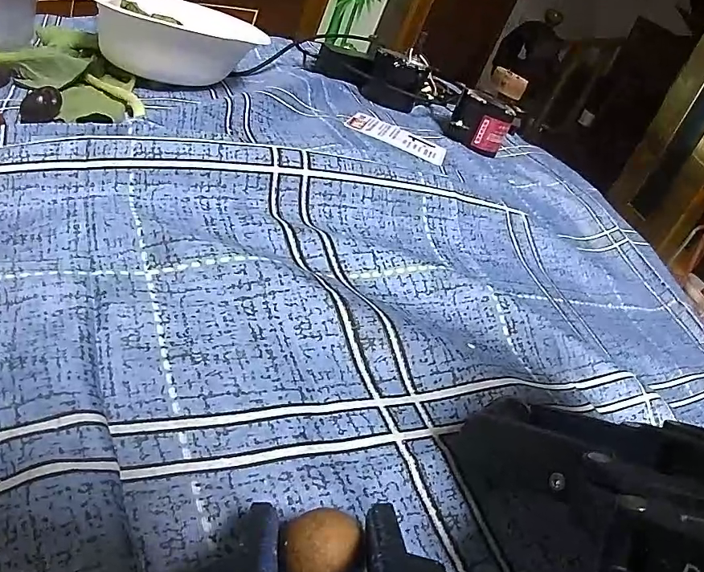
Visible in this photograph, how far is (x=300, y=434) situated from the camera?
0.476 feet

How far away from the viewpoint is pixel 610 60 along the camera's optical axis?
281.8 centimetres

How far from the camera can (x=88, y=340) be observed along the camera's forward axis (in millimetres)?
142

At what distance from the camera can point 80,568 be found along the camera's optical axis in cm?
8.9

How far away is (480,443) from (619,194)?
7.943ft

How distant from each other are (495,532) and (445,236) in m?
0.178

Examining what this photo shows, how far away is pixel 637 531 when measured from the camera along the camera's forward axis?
0.244 feet

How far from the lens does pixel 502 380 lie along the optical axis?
198 mm

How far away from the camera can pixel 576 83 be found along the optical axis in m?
2.932

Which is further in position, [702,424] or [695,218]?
[695,218]

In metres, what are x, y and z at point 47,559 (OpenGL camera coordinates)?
(-0.072, -0.061, -0.087)

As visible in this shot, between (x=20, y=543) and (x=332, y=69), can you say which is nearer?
(x=20, y=543)

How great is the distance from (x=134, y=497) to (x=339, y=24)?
133.2 centimetres

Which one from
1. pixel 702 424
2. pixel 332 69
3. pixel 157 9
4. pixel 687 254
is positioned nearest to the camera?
pixel 702 424

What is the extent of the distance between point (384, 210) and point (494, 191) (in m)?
0.157

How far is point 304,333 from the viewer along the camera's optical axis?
0.588 feet

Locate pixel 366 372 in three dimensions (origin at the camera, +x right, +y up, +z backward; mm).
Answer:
(5, -31, -176)

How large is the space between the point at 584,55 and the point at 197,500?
3536 mm

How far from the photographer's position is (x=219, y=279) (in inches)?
7.30

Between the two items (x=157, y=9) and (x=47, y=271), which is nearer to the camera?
(x=47, y=271)

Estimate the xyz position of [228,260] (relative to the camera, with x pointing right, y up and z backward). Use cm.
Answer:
(-4.9, 1.1, -19.4)

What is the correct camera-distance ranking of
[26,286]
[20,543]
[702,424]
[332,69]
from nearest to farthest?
[20,543]
[26,286]
[702,424]
[332,69]
